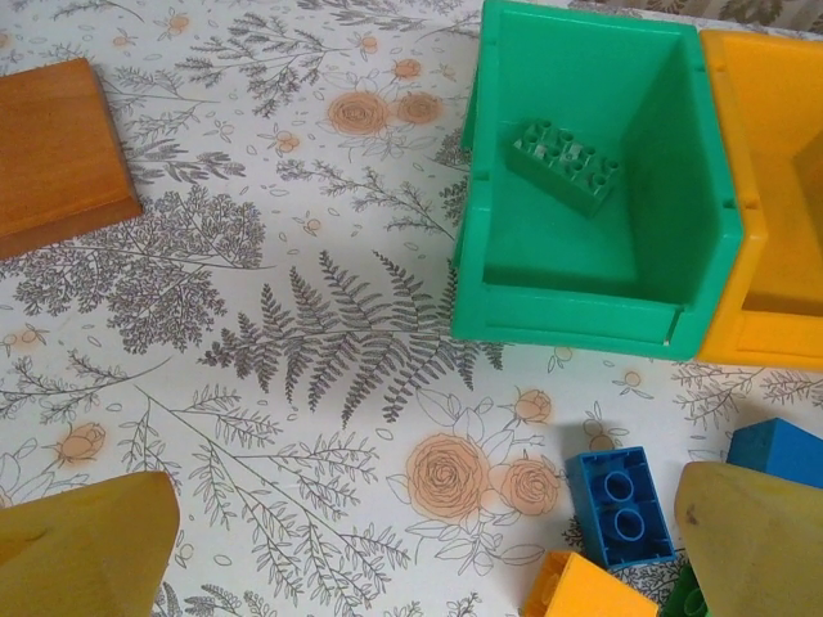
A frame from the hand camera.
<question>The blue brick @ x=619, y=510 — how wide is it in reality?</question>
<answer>around 3.5 cm</answer>
